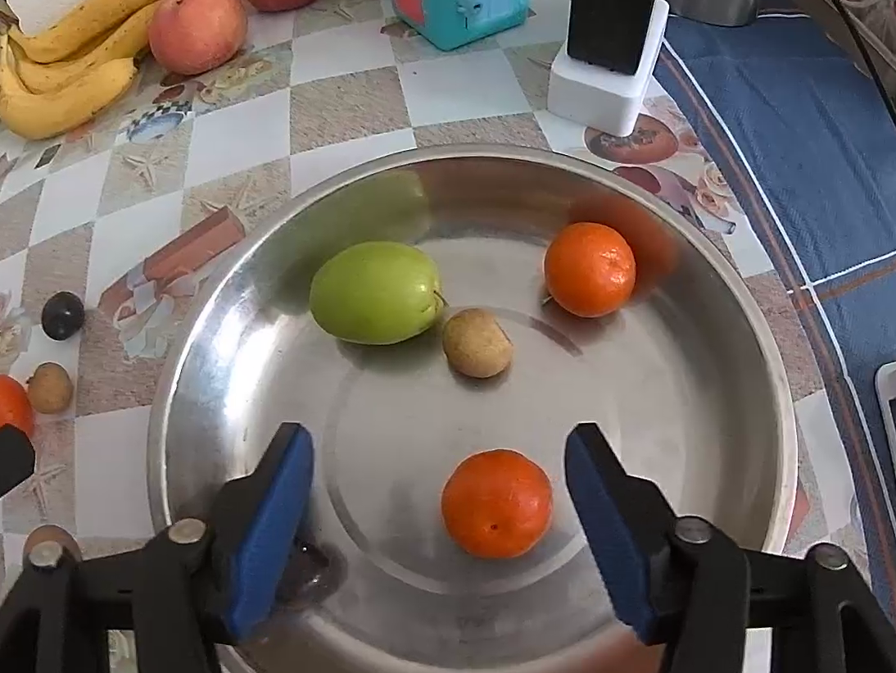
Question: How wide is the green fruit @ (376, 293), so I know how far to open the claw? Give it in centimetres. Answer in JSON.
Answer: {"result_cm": 5.2}

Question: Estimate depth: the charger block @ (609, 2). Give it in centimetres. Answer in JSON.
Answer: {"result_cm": 18.7}

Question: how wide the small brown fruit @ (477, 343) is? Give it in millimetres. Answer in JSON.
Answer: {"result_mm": 24}

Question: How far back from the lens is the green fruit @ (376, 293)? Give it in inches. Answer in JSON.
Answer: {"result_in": 7.0}

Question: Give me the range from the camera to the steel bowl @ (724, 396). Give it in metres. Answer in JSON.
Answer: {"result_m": 0.166}

